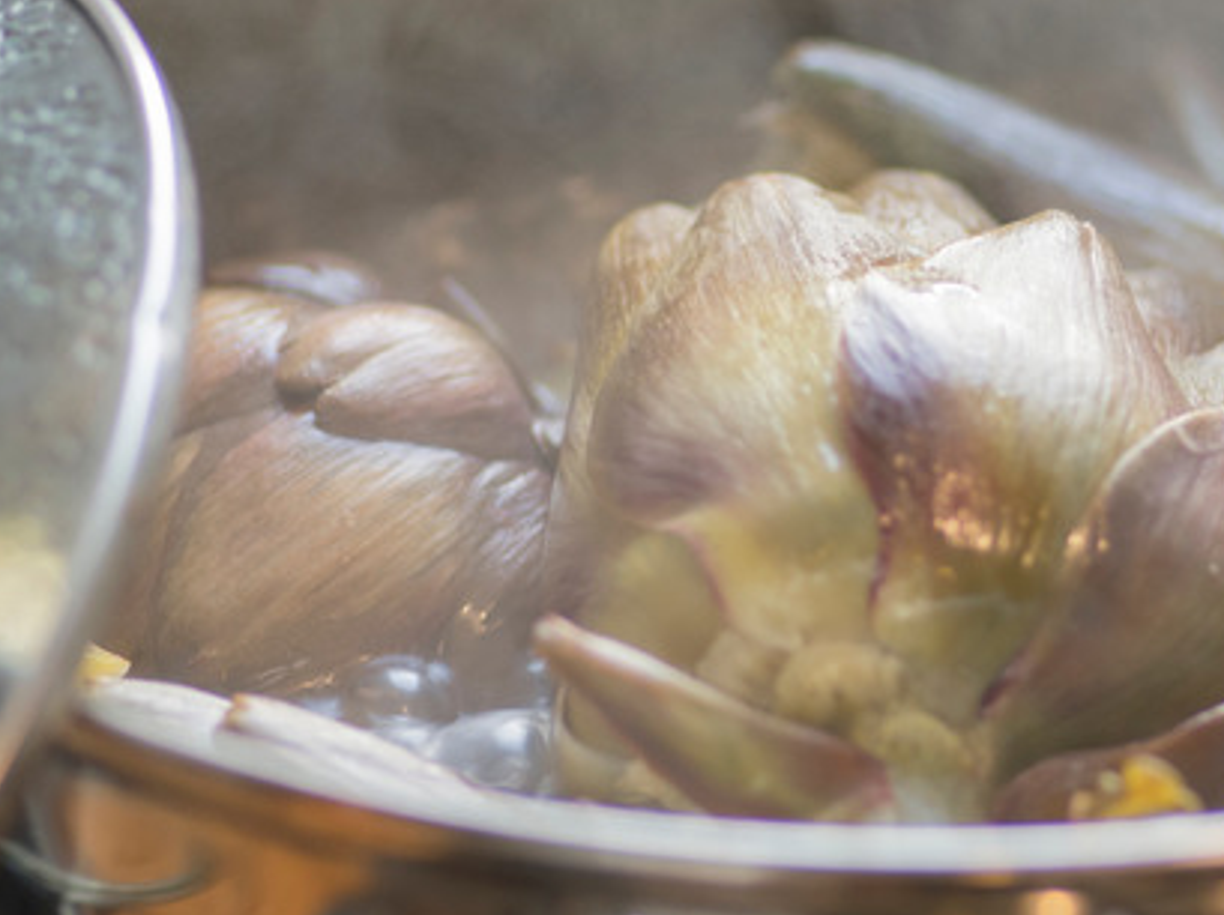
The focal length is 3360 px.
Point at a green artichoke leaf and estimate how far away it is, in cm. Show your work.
Pixel: (989, 429)
Edge pixels: (929, 668), (1042, 213)
Size in the image = sqrt((1042 - 929)^2 + (668 - 213)^2) = 469 px
Physical size ≈ 5.3 cm
Distance = focal length * physical size / size in the image = 3360 * 5.3 / 469 = 38.0 cm
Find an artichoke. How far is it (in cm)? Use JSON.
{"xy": [914, 521], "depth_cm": 37.4}
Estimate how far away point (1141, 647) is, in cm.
37.4
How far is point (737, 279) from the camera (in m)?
0.400
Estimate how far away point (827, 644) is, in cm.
37.7
